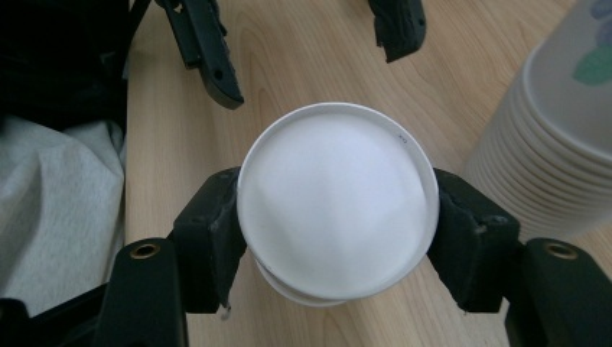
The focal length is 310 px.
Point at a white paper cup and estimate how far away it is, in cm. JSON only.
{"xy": [338, 200], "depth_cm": 7.2}
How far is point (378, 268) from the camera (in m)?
0.07
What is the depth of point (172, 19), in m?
0.11
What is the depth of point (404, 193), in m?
0.07
